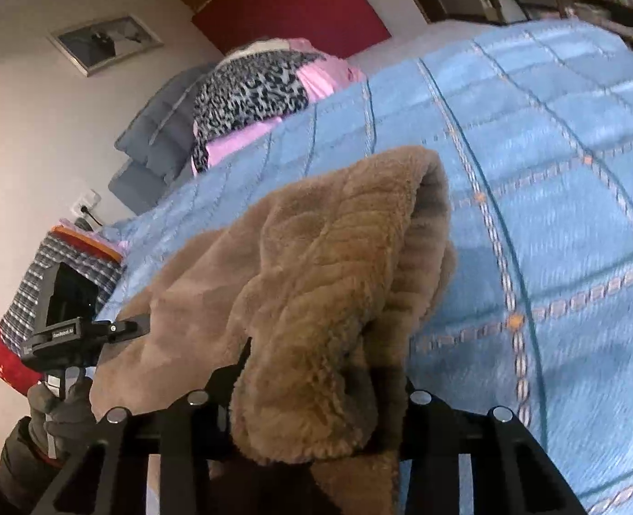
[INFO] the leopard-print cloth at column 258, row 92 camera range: 35.9 inches
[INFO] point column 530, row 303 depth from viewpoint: 5.5 inches
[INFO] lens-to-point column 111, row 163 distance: 49.6 inches
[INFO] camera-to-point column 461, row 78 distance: 14.2 inches
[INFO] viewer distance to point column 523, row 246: 6.5 inches
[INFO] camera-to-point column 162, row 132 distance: 52.0 inches
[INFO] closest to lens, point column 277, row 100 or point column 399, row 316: Point column 399, row 316
